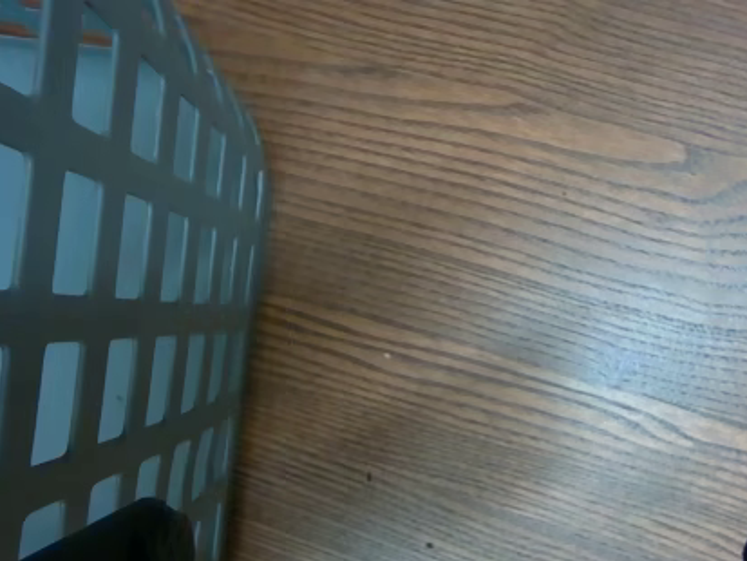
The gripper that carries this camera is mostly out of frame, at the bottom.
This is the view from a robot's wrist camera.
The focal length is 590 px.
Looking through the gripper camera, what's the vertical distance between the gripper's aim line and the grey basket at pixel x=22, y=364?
0.5 in up
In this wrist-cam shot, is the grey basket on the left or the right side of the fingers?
left
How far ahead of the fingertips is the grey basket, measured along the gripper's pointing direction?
approx. 1.3 in
